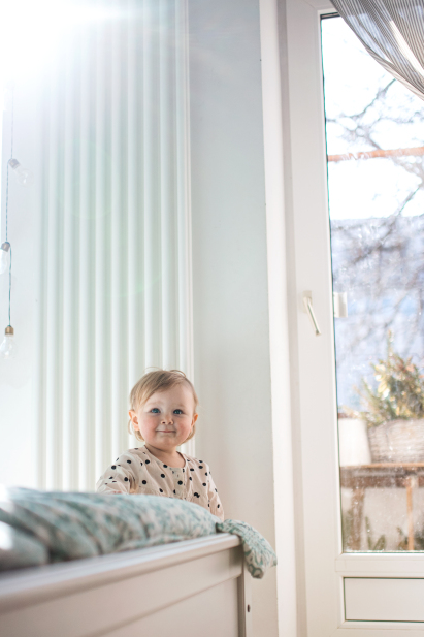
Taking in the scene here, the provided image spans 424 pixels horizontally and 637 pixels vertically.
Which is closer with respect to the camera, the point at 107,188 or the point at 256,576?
the point at 256,576

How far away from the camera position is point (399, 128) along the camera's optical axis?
2212 mm

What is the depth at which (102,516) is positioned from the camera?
749mm

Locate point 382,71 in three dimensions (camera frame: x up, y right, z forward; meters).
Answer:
(0.75, 0.52, 2.25)

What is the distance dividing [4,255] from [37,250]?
12 centimetres

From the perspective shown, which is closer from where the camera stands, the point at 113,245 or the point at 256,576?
the point at 256,576

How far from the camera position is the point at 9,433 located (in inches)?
80.1

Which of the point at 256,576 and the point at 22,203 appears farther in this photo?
the point at 22,203

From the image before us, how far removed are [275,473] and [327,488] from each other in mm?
294

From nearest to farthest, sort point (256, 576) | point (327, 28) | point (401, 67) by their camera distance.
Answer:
point (256, 576)
point (401, 67)
point (327, 28)

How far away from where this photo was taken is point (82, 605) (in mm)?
650

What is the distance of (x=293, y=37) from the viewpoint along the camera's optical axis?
230 centimetres

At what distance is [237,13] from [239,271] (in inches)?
29.1

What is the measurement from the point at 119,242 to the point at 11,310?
0.39m

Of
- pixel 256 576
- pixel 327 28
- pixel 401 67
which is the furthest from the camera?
pixel 327 28

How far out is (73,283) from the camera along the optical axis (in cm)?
205

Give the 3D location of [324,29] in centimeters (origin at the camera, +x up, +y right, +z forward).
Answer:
(91, 35, 231)

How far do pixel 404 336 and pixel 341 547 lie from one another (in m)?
0.64

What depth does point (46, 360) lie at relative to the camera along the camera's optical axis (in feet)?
6.58

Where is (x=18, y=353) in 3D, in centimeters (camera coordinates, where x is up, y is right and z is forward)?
(-10, -58, 207)

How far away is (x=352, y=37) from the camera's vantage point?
7.50 feet

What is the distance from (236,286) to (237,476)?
1.67ft

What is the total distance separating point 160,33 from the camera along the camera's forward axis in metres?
2.11
